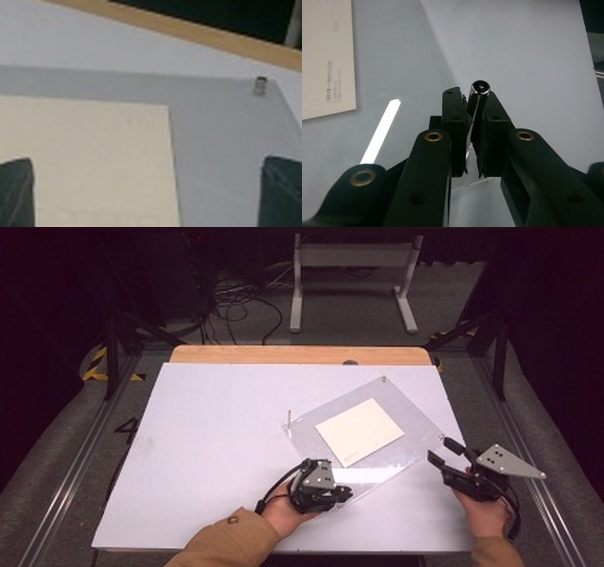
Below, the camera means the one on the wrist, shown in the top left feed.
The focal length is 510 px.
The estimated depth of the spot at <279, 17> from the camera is 1.855 m.
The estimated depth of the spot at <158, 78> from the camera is 0.387 m.
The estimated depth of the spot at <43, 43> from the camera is 0.426 m.
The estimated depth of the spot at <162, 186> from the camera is 0.273 m.
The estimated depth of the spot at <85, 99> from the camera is 0.348 m.
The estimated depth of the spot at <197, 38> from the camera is 0.528 m.
